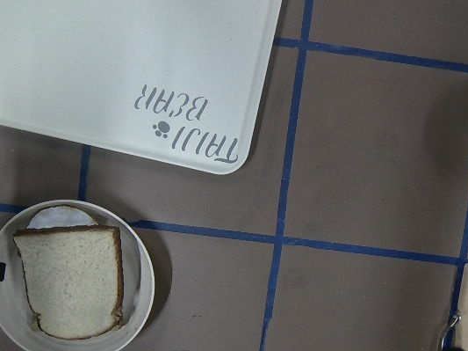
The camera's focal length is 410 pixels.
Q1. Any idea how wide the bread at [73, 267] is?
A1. roughly 11.5 cm

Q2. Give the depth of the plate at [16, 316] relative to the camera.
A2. roughly 49.9 cm

